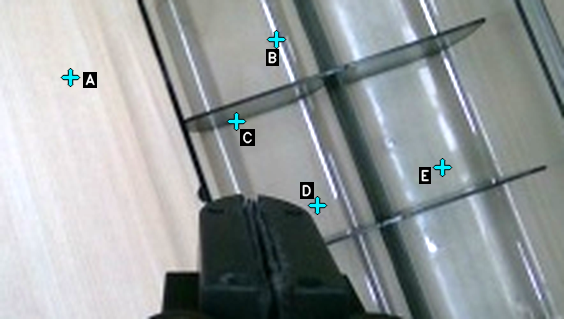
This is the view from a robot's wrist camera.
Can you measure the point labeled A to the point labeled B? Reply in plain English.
They're about 88mm apart.
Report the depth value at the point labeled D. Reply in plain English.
231mm, roughly.
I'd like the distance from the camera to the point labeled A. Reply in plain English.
Roughly 224mm.
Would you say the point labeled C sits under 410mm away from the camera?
Yes.
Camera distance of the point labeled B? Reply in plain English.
Maybe 238mm.
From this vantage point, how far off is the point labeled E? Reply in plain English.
About 241mm.
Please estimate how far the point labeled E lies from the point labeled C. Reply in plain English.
My estimate is 87mm.
